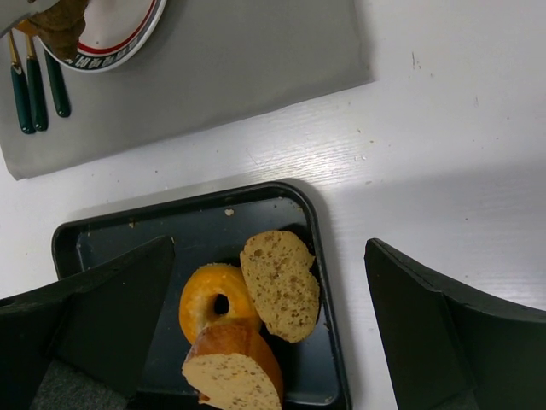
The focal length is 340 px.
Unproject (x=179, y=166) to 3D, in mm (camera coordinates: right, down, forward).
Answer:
(-105, -38, 349)

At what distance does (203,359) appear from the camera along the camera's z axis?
285mm

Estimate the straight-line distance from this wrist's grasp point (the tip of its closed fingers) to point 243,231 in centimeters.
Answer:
18.4

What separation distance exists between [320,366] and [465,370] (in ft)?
0.923

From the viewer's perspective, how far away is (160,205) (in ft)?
1.133

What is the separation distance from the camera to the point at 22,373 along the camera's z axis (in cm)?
6.6

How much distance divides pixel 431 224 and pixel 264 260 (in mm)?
139

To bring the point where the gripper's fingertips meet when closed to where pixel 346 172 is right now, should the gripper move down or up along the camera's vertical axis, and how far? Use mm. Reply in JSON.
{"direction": "up", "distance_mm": 45}

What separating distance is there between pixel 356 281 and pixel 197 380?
17.0 centimetres

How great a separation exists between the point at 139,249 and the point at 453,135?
235 mm

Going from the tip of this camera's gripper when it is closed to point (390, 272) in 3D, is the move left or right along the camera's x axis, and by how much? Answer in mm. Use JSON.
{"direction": "right", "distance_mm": 43}

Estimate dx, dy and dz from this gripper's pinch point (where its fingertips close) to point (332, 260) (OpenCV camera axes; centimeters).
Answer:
(5.2, 3.3, 15.3)

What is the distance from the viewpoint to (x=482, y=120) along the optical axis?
245mm

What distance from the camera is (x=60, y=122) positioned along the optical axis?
1.288 ft

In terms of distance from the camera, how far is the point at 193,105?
12.53 inches

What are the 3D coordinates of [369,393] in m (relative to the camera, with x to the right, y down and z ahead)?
(0.083, 0.177, 0.307)

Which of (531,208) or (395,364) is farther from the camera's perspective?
(531,208)

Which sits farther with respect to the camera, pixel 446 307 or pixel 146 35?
pixel 146 35

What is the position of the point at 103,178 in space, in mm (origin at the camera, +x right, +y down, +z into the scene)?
(-208, -29, 391)

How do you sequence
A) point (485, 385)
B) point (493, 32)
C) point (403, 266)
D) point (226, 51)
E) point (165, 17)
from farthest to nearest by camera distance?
point (165, 17)
point (226, 51)
point (493, 32)
point (403, 266)
point (485, 385)

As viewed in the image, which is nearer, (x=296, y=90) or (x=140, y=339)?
(x=140, y=339)

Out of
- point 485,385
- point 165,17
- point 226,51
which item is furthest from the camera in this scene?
point 165,17

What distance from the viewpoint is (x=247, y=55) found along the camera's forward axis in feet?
0.959

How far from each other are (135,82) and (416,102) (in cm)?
27.3

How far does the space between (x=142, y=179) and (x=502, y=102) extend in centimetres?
34.3

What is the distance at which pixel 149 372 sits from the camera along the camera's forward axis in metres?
0.405

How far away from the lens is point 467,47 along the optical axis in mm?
242
